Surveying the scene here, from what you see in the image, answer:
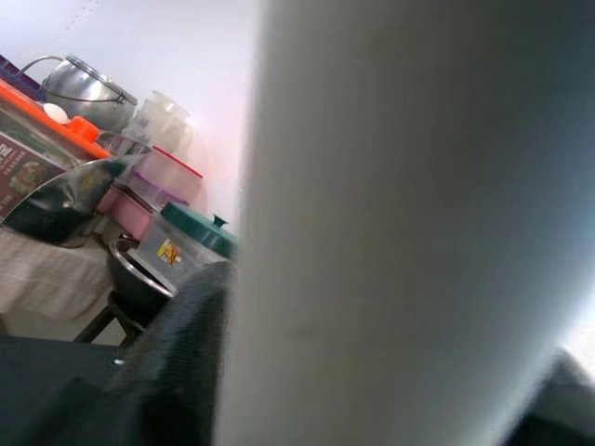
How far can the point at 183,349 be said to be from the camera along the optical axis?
66 mm

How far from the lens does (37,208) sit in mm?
860

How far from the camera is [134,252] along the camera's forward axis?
1013 millimetres

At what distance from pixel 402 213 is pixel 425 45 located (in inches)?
1.10

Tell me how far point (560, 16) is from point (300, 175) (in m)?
0.05

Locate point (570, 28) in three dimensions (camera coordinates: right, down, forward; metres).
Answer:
(0.042, -0.030, 0.059)

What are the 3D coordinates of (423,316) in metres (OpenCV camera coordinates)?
(0.021, 0.016, 0.065)

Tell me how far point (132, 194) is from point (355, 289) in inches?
45.40

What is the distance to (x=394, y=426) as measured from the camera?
65 millimetres

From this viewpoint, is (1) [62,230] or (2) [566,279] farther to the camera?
(1) [62,230]

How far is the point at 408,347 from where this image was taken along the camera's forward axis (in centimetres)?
6.5

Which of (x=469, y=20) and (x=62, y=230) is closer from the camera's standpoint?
(x=469, y=20)

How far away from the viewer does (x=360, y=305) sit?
0.07 metres

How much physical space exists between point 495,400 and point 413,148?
4.4cm

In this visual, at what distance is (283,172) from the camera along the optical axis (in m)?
0.11

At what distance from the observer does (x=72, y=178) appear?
2.992 feet

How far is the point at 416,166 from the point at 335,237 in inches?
0.72

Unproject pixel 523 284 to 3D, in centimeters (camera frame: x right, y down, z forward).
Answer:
(3.7, 1.0, 6.3)

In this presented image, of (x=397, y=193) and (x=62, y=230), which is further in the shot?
(x=62, y=230)

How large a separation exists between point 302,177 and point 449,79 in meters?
0.03

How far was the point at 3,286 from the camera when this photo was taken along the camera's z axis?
33.98 inches
